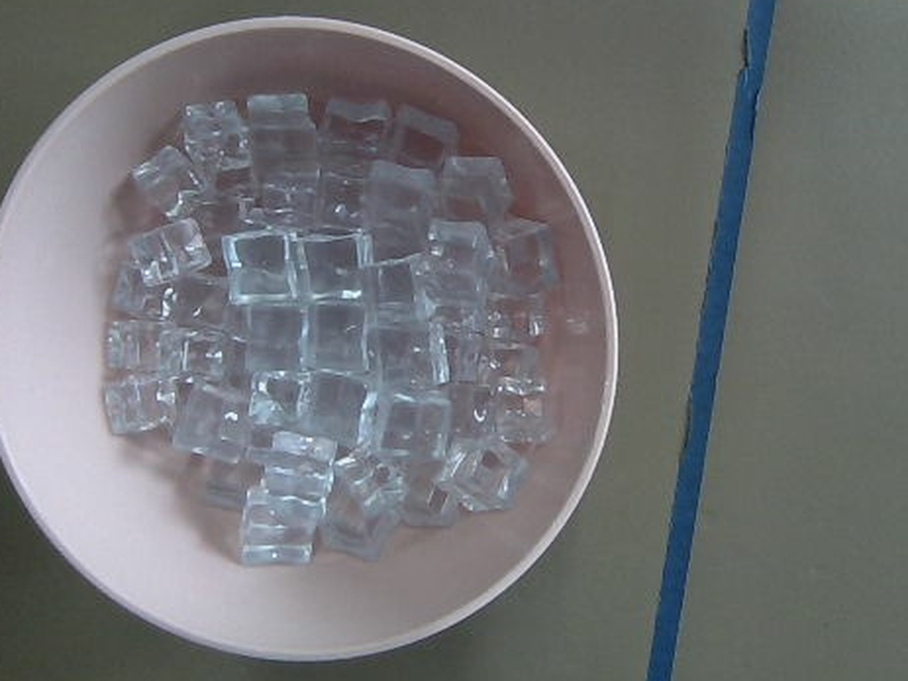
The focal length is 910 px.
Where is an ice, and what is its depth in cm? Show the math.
Position in the image: (167, 252)
Edge pixels: (136, 264), (202, 239)
Size in pixels = √((202 − 136)² + (264 − 239)²) = 71 px
Physical size ≈ 2.6 cm
Distance from the camera = focal length × physical size ÷ size in pixels = 910 × 2.6 ÷ 71 = 33.3 cm
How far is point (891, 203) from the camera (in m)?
0.368
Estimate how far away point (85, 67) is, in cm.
37.7
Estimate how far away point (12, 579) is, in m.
0.394
